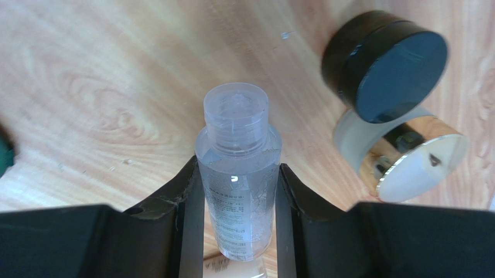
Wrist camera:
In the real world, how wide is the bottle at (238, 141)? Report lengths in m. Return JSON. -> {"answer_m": 0.04}
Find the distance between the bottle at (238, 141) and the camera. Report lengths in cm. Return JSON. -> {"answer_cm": 10}
